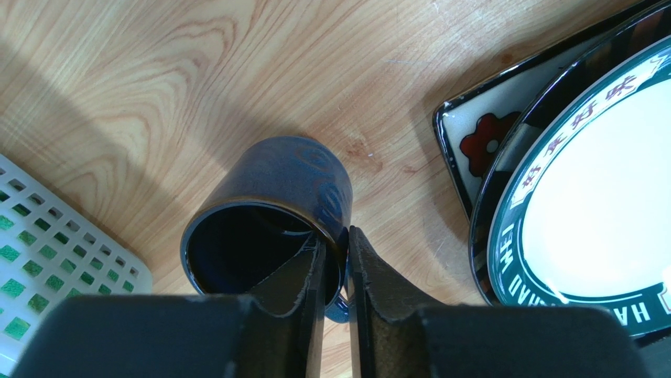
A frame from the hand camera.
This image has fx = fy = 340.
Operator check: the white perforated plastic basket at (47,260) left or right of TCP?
Left
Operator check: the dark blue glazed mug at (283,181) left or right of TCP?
Left
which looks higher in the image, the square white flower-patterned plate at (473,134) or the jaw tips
The square white flower-patterned plate at (473,134)
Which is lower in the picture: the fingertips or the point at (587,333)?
The point at (587,333)
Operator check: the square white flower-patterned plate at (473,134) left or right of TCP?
Right
